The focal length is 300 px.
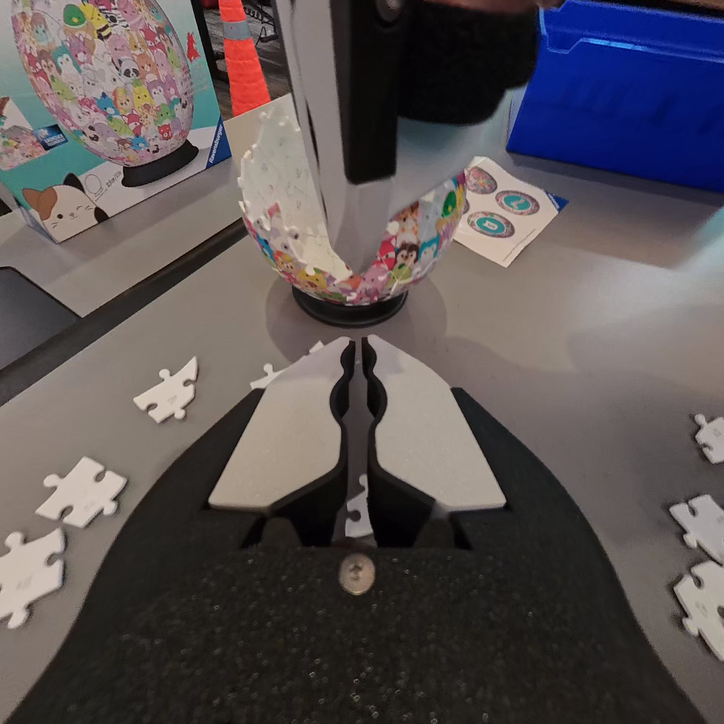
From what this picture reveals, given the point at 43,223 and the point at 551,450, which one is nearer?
the point at 551,450

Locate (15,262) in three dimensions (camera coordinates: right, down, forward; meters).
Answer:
(-0.267, -0.077, 0.234)

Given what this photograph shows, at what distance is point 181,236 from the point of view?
0.261 m

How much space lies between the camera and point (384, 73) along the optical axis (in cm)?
6.5

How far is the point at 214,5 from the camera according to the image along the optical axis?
2.949 metres

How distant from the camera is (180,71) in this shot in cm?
25.9

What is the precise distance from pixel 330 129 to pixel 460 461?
9.4cm

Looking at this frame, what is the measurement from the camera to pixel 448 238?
0.167 metres

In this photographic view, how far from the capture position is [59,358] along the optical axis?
0.193 meters

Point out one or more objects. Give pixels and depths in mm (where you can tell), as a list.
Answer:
- grey table (529, 352): 217 mm
- round black stand (348, 311)
- ball (298, 219): 140 mm

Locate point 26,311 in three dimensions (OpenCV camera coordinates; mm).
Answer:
(-232, -35, 210)

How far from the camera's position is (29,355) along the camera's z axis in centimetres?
19.2

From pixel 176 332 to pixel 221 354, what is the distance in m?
0.038

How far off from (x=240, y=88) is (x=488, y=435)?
198.0cm

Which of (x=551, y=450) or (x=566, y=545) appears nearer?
(x=566, y=545)

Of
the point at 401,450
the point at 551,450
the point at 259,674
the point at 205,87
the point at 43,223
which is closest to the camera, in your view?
the point at 259,674

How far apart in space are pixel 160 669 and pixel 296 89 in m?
0.153

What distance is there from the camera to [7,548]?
13.9 cm
